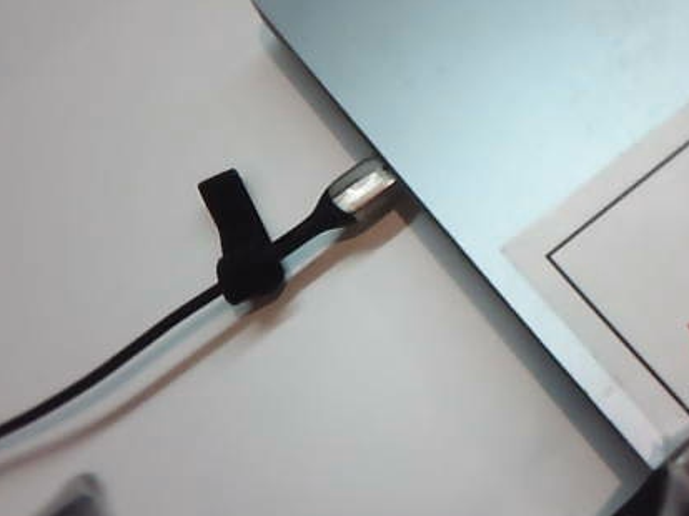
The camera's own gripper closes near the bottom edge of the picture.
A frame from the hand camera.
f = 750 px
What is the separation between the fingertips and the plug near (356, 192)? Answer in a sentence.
The plug near (356, 192) is located 12 cm from the end effector's fingertips.
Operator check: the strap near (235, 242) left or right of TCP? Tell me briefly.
Measured against the claw, the strap near (235, 242) lies left.
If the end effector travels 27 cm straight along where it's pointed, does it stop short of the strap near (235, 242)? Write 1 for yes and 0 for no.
0
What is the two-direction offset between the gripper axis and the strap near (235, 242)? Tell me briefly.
You'd move 5 cm left and 4 cm down.
